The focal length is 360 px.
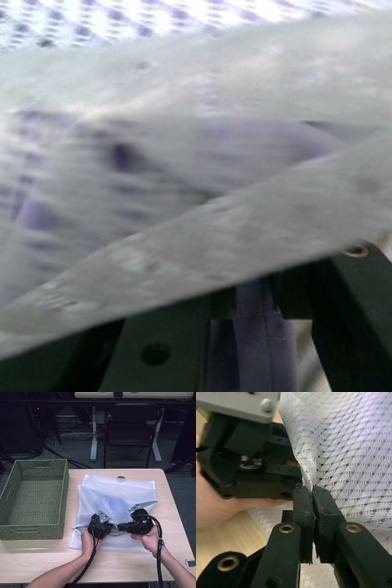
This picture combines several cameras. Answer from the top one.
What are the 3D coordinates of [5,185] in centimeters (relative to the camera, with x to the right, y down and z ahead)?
(-4.9, -0.3, 9.5)

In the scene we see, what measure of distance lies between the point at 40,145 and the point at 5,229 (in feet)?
0.076

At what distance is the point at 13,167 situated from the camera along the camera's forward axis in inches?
3.80

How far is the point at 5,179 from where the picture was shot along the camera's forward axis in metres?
0.096

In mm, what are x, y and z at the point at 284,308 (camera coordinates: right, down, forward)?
(20, 25, 79)

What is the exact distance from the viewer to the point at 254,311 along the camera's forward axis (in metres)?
0.086

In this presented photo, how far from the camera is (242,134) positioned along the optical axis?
0.304 ft

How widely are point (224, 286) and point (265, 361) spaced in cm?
2.7

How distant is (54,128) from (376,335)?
0.090 meters

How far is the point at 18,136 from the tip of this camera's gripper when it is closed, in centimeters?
6.9

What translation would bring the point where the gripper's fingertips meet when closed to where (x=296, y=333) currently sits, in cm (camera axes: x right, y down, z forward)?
(0.7, 3.3, -2.2)

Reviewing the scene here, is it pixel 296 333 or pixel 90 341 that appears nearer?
pixel 90 341

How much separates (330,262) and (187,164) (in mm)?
42

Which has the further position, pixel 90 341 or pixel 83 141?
pixel 83 141

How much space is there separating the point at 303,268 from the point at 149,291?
0.034 metres

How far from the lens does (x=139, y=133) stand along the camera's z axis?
9.4 centimetres

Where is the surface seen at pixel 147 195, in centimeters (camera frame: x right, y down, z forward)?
(-1.2, 0.0, 8.9)

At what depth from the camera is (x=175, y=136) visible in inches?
3.69

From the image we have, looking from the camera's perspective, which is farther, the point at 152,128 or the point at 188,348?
the point at 152,128

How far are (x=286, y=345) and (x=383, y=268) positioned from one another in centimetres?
3.2

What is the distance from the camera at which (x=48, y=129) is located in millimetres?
99

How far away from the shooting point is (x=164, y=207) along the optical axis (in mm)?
87

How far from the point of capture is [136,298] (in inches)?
2.62
